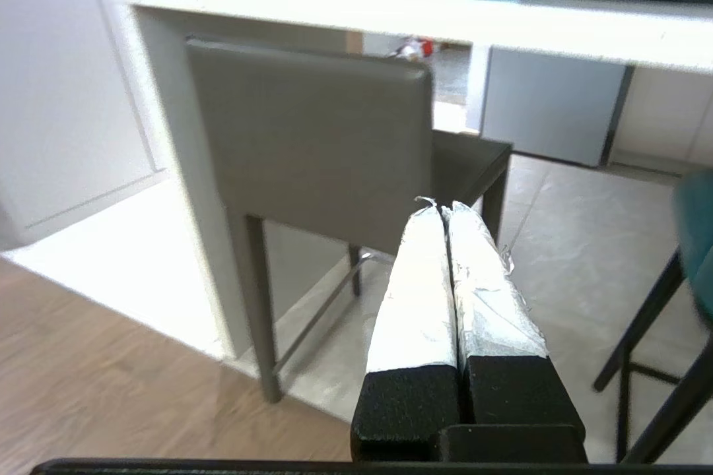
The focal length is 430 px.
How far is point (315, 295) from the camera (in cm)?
134.1
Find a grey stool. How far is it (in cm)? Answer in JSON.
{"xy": [329, 152], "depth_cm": 55.2}
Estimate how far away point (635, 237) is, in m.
1.639
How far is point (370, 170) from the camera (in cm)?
53.9
